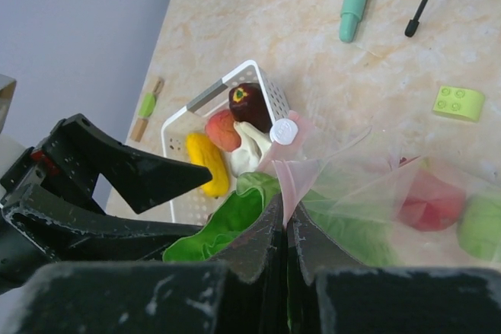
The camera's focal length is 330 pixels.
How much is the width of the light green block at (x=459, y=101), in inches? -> 1.4 inches
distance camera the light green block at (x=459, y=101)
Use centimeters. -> 37.6 centimeters
